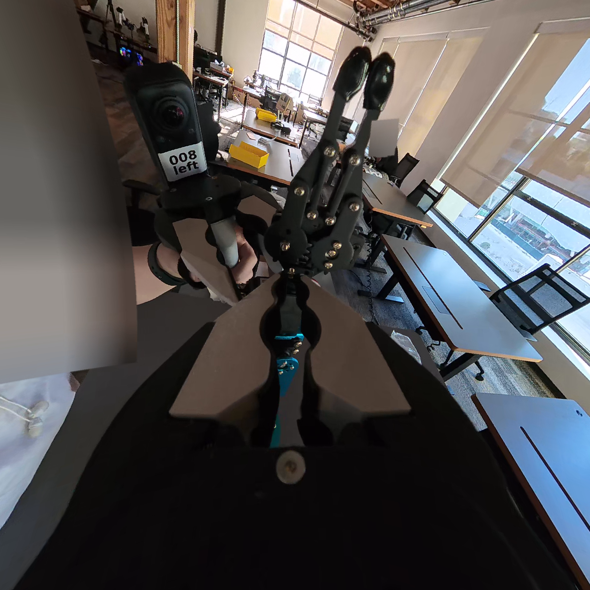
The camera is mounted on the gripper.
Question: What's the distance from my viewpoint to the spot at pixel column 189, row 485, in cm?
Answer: 4.7 centimeters

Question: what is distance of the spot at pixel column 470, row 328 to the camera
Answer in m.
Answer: 1.577 meters

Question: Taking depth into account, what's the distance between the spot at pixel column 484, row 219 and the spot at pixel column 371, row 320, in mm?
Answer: 2809 millimeters

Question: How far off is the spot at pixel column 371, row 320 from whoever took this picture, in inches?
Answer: 94.2 inches

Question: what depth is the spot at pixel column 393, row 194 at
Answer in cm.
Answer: 296.9 centimeters

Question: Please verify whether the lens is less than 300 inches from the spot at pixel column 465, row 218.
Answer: yep

